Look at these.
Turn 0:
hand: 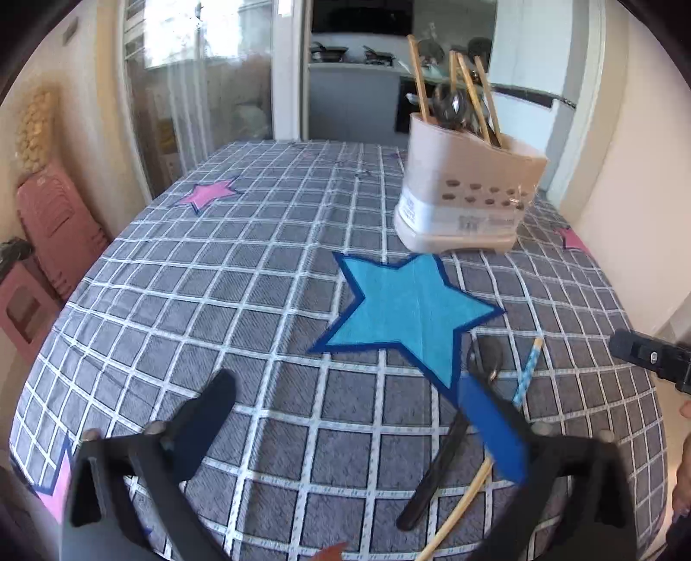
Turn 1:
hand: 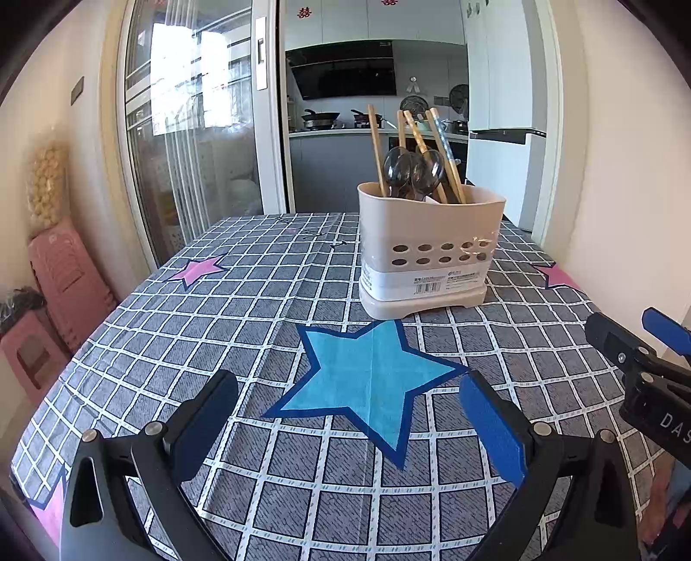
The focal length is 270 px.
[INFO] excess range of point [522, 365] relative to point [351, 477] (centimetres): 6.7
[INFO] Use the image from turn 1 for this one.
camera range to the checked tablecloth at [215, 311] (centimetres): 30.7
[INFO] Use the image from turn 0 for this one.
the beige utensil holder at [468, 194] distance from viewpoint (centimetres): 22.3
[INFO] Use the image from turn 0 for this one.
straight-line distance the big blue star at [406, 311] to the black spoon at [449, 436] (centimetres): 10.7
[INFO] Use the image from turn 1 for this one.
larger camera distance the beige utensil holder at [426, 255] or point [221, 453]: beige utensil holder at [426, 255]
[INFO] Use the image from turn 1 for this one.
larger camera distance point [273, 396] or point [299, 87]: point [299, 87]
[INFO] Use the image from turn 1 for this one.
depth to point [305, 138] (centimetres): 180.1
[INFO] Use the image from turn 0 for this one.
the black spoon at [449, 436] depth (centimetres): 14.8
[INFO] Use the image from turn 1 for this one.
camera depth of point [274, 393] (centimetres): 20.9
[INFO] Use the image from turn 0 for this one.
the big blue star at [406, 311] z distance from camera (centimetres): 21.8
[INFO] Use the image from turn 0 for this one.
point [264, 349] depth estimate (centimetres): 18.7
